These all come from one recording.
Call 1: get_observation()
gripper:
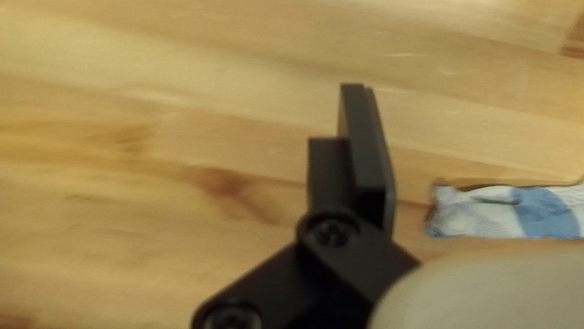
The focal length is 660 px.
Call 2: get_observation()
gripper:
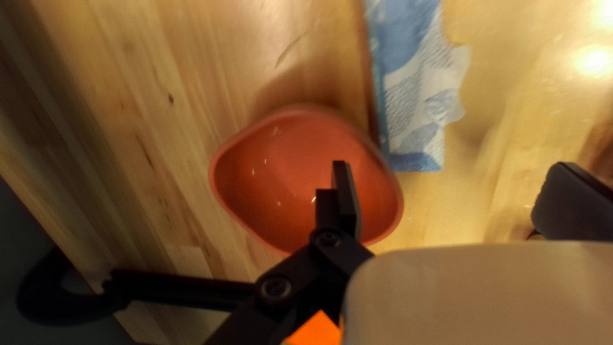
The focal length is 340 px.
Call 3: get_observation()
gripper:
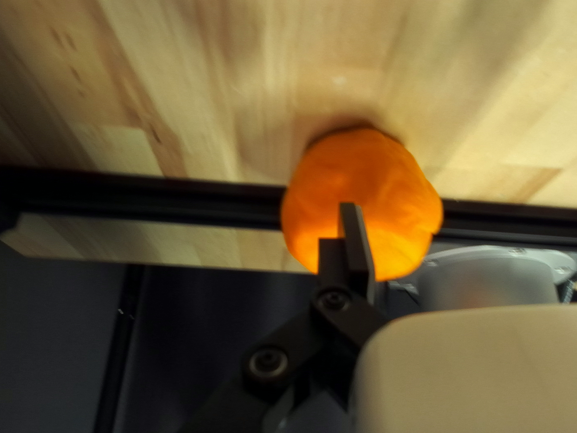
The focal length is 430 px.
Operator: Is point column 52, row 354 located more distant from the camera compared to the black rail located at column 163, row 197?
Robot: Yes.
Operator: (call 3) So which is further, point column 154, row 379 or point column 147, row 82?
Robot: point column 154, row 379
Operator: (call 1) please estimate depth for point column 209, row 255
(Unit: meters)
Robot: I'd estimate 0.388 m.
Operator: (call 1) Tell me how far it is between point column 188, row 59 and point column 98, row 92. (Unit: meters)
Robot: They're about 0.049 m apart.
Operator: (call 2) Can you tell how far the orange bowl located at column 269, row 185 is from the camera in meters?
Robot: About 0.216 m.
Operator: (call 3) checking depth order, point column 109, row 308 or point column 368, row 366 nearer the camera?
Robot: Point column 368, row 366 is in front.
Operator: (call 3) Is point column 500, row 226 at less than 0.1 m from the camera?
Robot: No.
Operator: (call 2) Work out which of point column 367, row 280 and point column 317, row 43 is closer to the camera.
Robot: I'd say point column 367, row 280.
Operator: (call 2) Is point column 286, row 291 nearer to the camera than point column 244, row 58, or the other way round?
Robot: Looks like point column 286, row 291.
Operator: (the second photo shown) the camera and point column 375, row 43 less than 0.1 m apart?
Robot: No.
